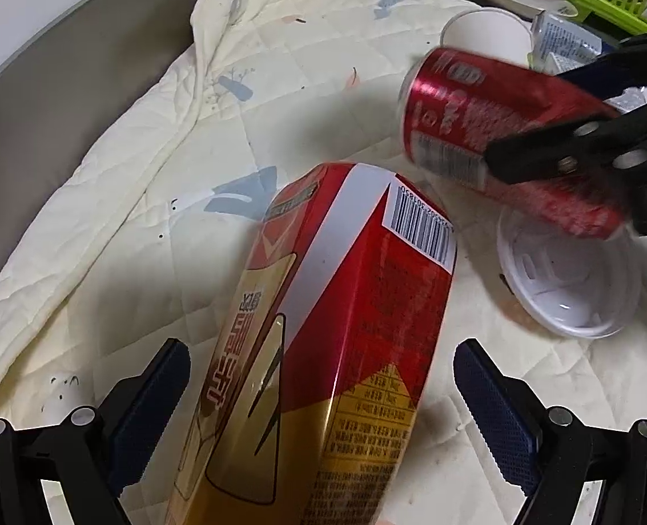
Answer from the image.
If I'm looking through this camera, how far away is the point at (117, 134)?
I'd estimate 21.1 centimeters.
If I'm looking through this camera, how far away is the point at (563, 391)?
I'd estimate 13.4 centimeters.
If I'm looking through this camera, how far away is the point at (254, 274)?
I'd estimate 11.5 centimeters.
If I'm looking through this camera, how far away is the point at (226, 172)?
I'd estimate 20.8 centimeters.
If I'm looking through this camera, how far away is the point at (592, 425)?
I'd estimate 12.3 centimeters.
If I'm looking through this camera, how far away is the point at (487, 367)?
I'd estimate 9.3 centimeters.
